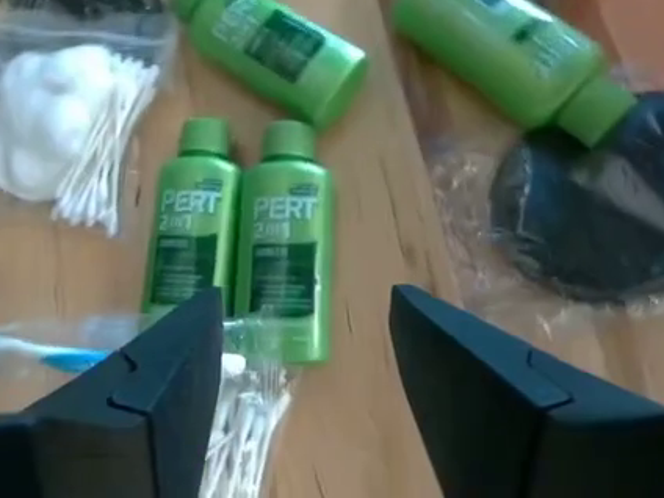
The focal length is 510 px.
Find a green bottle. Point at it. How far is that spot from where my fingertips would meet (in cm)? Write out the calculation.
Where the fingertips would meet: at (315, 301), depth ≈ 10.9 cm
Green bottle: at (296, 64), depth ≈ 21.3 cm
Forward = object depth − fingertip depth = 21.3 − 10.9 = 10.4 cm
Right of the fingertips ≈ 0.2 cm
Down from the fingertips ≈ -8.2 cm
Straight-line distance = √(forward² + right² + down²) = √(10.4² + 0.2² + (-8.2)²) = 13.2 cm
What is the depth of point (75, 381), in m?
0.07
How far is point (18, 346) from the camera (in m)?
0.23
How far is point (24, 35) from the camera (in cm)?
24.4
